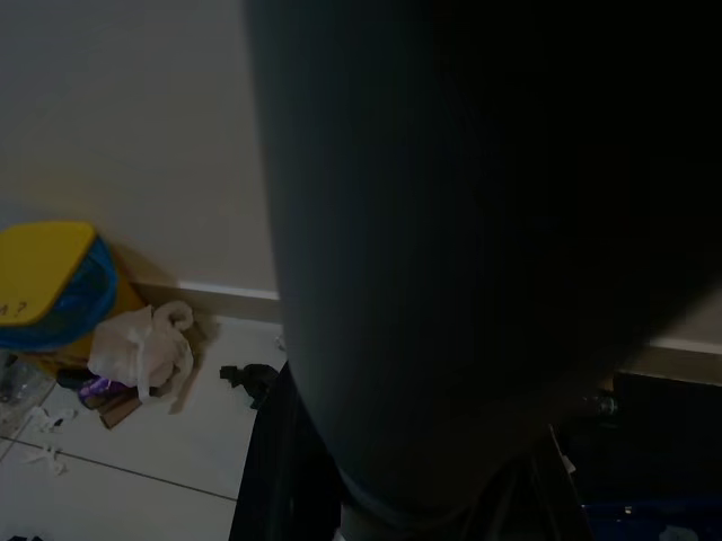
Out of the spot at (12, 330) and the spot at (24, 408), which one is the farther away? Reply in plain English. The farther one is the spot at (24, 408).
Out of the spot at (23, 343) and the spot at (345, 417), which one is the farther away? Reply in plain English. The farther one is the spot at (23, 343).
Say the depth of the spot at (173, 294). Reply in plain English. Depth: 101.0cm.
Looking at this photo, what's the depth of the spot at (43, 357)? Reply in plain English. Maybe 91.7cm.
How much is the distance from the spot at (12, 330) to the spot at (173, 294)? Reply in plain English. That's roughly 28.9cm.
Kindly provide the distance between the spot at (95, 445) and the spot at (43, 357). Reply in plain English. Around 20.7cm, point to point.
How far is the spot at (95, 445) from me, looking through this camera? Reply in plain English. Estimated at 89.0cm.
